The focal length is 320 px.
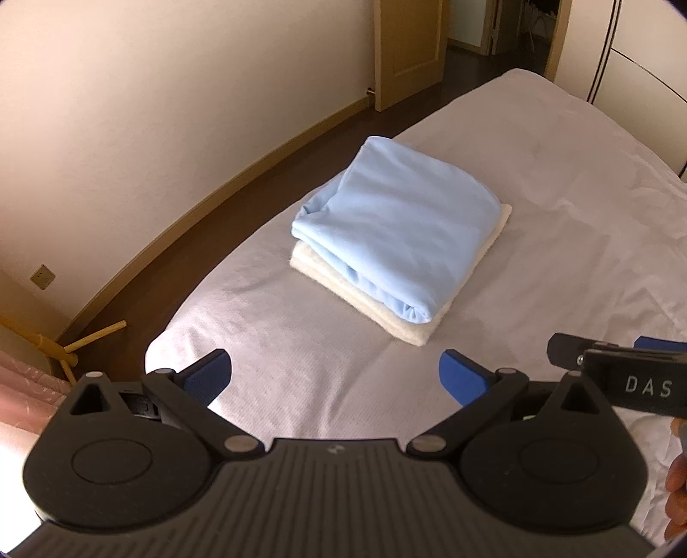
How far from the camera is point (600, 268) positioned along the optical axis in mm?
427

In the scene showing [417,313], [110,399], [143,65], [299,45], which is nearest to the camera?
[110,399]

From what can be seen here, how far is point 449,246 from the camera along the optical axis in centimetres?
37.4

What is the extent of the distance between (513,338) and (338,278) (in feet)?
0.847

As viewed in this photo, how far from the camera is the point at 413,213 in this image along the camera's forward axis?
1.275 feet

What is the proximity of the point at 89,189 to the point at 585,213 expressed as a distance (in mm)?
1335

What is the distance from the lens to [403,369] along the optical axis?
372 mm

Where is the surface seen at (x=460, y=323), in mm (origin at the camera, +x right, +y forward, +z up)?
(165, 405, -65)

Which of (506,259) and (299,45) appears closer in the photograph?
(506,259)

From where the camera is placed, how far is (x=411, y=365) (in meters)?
0.374

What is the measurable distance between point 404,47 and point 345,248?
146.5 centimetres

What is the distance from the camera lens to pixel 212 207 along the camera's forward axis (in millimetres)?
1259

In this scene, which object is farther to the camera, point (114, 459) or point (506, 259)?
point (506, 259)

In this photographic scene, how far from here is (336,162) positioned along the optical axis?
1.376 metres

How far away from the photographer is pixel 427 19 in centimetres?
120.2

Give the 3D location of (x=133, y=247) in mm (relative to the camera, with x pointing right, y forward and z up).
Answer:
(-802, 1051, 110)

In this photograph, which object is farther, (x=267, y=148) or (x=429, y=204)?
(x=267, y=148)

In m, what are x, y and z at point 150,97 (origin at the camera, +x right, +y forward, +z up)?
(-0.583, 0.741, 0.553)

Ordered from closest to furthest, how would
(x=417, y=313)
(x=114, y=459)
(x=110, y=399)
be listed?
(x=114, y=459) → (x=110, y=399) → (x=417, y=313)

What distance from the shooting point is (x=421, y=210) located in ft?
1.287

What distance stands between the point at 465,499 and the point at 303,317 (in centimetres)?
36.2

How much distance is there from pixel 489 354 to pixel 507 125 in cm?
56.4

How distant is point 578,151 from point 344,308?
0.723m
